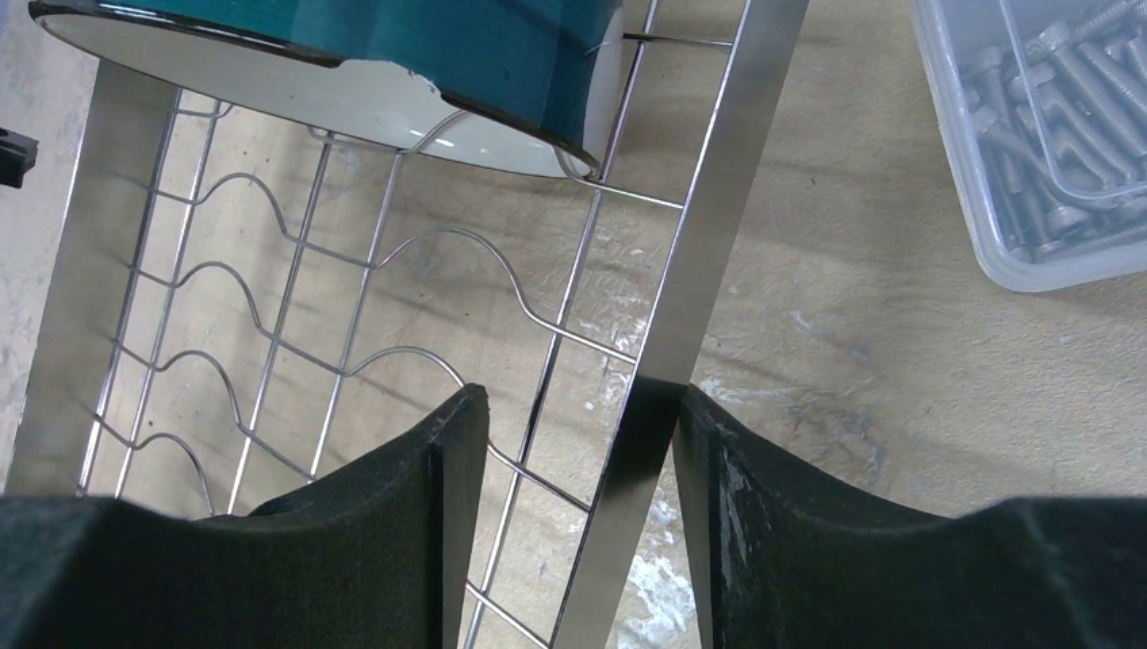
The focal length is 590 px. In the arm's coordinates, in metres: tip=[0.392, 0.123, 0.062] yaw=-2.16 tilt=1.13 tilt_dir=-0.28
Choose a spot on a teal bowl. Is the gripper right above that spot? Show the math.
Teal bowl: at (432, 66)
Going straight down, the gripper lands at: (661, 399)
Offset right in the image: about 0.012 m (measured in the arm's xy plane; from this camera angle, the point appears left of the landing spot)
Offset up in the image: about 0.052 m
Image right, in the arm's axes = (cos(yaw), sin(yaw)) = (cos(-2.16), sin(-2.16)) = (-0.556, -0.831)
Image up, in the arm's axes = (-sin(yaw), cos(yaw)) = (0.831, -0.556)
Move = offset right * image right + offset up * image up = 0.012 * (-0.556, -0.831) + 0.052 * (0.831, -0.556) = (0.037, -0.039) m
New position = tip + move = (0.392, 0.123) + (0.037, -0.039) = (0.429, 0.084) m
Distance to move = sqrt(0.037^2 + (-0.039)^2) = 0.054 m
Lined up (within 0.02 m)? 0.054 >= 0.02, so no
